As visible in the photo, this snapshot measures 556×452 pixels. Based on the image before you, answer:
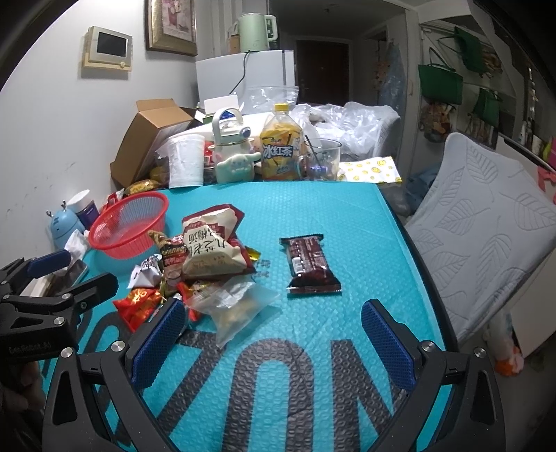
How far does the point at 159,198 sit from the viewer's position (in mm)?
392

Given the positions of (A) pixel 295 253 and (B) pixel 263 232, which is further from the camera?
(B) pixel 263 232

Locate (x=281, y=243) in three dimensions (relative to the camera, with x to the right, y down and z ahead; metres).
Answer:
(0.012, 0.009, 0.326)

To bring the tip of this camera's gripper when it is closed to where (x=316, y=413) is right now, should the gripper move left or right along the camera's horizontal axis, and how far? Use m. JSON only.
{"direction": "right", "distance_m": 0.039}

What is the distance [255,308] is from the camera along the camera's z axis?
0.740 ft

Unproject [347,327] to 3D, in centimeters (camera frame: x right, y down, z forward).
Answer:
(8.6, 10.4, 22.4)

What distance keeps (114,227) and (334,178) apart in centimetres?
52.2

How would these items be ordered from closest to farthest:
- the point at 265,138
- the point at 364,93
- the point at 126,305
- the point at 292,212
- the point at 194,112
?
the point at 126,305 < the point at 292,212 < the point at 265,138 < the point at 194,112 < the point at 364,93

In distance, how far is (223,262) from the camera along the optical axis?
0.751ft

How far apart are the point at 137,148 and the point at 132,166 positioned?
0.192 ft

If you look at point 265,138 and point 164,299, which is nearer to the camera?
point 164,299

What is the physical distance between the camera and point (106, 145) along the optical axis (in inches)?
18.44

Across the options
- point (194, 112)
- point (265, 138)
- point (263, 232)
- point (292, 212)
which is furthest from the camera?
point (194, 112)

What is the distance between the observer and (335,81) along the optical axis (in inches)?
112.91

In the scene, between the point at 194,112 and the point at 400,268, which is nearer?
the point at 400,268

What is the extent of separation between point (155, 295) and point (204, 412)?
16.7 cm

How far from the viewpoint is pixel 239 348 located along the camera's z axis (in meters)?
0.211

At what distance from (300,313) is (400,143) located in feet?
6.573

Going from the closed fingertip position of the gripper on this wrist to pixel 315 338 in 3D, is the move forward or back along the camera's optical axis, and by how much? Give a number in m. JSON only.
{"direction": "forward", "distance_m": 0.088}

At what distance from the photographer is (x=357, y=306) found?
24.3cm

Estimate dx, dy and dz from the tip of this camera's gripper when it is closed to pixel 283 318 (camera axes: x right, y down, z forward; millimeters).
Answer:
(10, 59, 111)

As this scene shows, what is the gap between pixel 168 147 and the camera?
463mm

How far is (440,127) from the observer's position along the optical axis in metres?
1.259

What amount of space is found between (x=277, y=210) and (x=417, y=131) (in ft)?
6.218

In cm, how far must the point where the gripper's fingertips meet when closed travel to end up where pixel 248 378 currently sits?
12.3

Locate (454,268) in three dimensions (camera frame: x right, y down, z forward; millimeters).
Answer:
(450, 76, 386)

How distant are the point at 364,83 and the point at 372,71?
1.031ft
